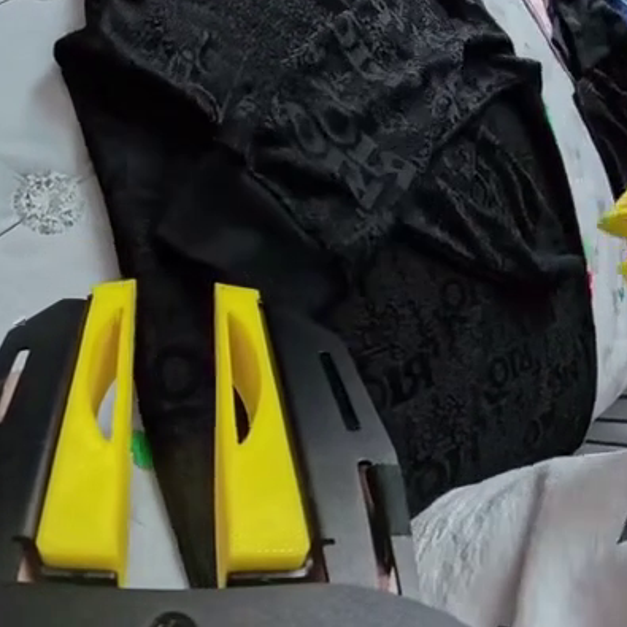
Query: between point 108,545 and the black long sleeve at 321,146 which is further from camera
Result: The black long sleeve at 321,146 is deeper.
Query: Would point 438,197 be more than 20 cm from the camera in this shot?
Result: Yes.
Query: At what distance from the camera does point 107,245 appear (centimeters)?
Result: Around 21.2 cm.
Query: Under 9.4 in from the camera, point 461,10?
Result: No.
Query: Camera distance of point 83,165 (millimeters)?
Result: Point 83,165 sits about 205 mm away.
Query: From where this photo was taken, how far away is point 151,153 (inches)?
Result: The camera is 8.4 in from point 151,153.
